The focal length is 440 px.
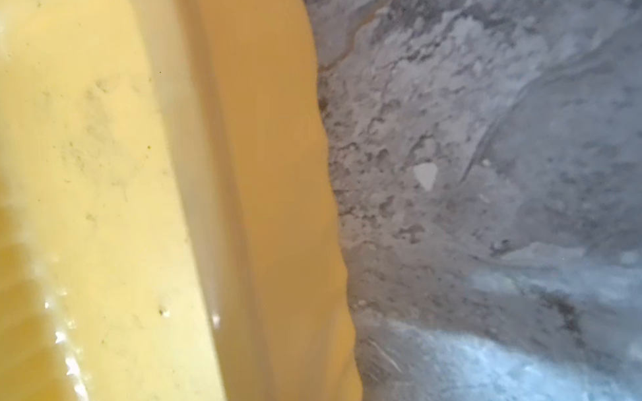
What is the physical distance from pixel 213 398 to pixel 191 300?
34mm

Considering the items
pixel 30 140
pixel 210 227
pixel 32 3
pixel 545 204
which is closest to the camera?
pixel 210 227

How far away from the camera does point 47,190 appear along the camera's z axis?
151mm

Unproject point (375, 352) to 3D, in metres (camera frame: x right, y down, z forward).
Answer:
(0.014, 0.039, 0.126)

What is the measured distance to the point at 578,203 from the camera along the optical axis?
0.312 ft

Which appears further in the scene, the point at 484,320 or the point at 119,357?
the point at 119,357

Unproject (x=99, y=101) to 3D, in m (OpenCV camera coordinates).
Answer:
(-0.069, -0.029, 0.130)

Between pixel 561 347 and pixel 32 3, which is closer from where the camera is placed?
pixel 561 347

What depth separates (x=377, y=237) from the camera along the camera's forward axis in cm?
11.5

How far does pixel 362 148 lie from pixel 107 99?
3.12 inches

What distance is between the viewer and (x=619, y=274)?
0.096 metres

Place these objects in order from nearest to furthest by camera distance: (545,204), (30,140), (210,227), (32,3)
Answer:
(210,227)
(545,204)
(32,3)
(30,140)

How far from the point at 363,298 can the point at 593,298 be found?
50mm

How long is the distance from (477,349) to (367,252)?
0.108ft

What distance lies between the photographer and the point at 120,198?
0.458ft

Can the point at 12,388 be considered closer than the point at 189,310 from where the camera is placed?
No

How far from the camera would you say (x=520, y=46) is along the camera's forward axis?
0.299ft

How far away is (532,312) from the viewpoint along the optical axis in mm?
105

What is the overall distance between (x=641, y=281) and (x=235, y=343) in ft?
0.264

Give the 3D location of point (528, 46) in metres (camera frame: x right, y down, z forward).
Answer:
(0.039, -0.027, 0.091)

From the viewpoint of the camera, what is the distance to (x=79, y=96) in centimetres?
13.1

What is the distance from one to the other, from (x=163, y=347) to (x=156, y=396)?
0.024 meters

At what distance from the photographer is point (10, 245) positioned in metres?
0.162
